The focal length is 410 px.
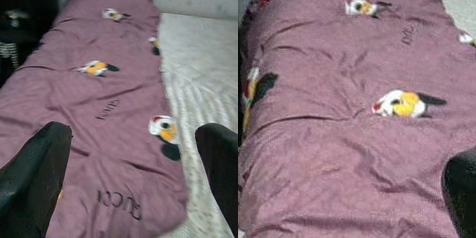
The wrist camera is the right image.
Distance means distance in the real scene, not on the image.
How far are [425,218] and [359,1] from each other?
76.9 centimetres

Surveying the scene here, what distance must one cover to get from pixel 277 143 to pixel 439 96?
0.321m

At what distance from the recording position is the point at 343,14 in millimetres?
1076

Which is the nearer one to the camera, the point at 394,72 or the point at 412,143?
the point at 412,143

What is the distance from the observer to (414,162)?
1.976ft

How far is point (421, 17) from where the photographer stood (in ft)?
3.544

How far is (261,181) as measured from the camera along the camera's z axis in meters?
0.575

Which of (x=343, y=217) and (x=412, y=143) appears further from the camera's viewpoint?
(x=412, y=143)

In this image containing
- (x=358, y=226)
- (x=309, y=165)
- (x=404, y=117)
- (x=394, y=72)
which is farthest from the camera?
(x=394, y=72)

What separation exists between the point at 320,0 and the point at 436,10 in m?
0.307

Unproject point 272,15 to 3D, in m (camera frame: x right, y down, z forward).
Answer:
(-0.224, -0.271, 1.054)

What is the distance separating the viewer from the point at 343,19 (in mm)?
1044

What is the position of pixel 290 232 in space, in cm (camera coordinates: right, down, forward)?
(-8.3, 14.0, 48.7)

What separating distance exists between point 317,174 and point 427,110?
0.257 meters

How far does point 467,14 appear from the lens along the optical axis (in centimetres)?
122.5

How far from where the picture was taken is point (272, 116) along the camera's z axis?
712mm

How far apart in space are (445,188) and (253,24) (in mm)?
1115

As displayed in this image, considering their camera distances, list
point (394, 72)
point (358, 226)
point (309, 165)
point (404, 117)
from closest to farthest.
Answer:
point (358, 226)
point (309, 165)
point (404, 117)
point (394, 72)

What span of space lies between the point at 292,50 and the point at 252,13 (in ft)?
1.334

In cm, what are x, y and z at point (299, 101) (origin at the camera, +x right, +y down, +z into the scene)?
(-10.8, -3.3, 74.2)

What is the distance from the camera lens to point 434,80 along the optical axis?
831mm

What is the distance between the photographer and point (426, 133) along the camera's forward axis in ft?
2.190

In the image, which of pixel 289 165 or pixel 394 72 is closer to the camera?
pixel 289 165
